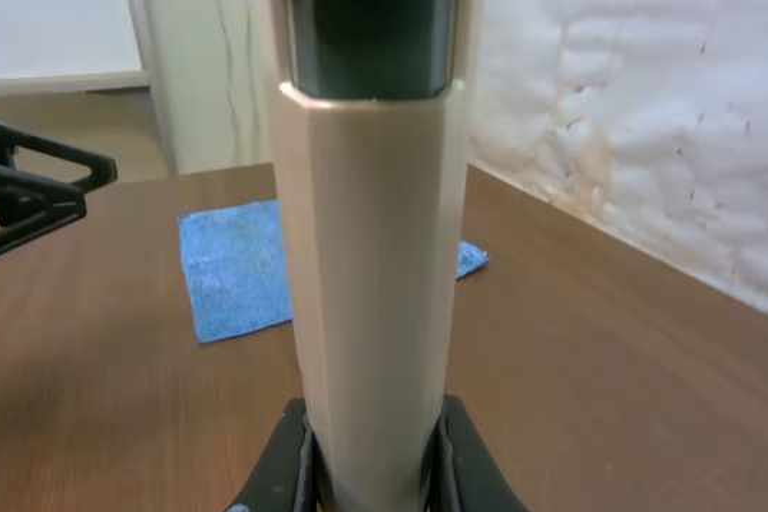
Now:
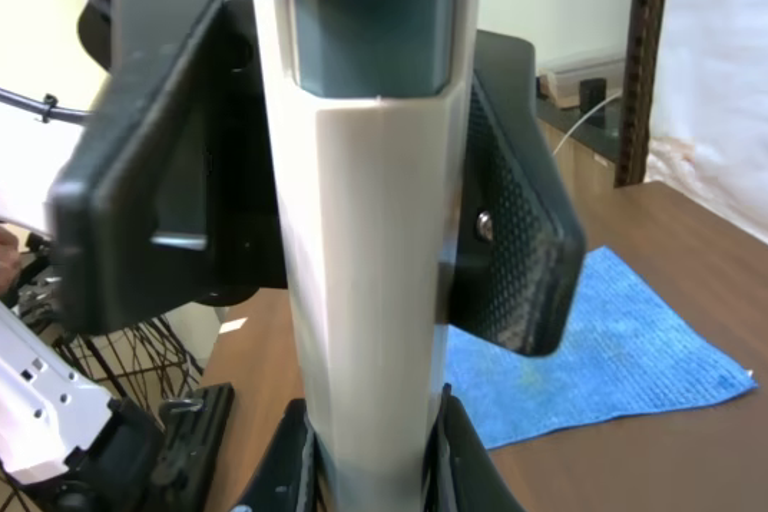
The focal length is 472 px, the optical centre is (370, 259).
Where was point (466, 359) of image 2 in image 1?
[233, 265]
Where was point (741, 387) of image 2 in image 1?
[478, 263]
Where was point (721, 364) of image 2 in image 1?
[464, 249]
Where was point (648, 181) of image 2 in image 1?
hidden
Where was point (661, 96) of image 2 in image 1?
hidden
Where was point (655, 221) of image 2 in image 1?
hidden
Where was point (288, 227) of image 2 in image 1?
moved
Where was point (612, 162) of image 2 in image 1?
hidden
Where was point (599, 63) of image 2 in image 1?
hidden
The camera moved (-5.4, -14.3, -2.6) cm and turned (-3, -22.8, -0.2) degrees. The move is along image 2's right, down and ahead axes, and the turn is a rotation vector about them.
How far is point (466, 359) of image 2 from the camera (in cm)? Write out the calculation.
In image 1: (233, 265)
Lens distortion: small
Corrected for the turn = (233, 265) rotated by (3, 22.8, 0.2) degrees = (425, 240)
Disparity in y = 240 − 359 = -119 px
Pixels from centre = 240 − 259 = -19 px
Depth = (focal length × move down − pixels from centre × move ahead) / disparity = (472 × (-14.3) − (-19) × (-2.6)) / (-119) = (-6749.6 − 49.4) / (-119) = -6799 / (-119) = 57.1 cm
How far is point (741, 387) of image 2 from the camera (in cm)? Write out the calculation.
In image 1: (478, 263)
Lens distortion: small
Corrected for the turn = (478, 263) rotated by (3, 22.8, 0.2) degrees = (709, 237)
Disparity in y = 237 − 387 = -150 px
Pixels from centre = 237 − 259 = -22 px
Depth = (focal length × move down − pixels from centre × move ahead) / disparity = (472 × (-14.3) − (-22) × (-2.6)) / (-150) = (-6749.6 − 57.2) / (-150) = -6806.8 / (-150) = 45.4 cm
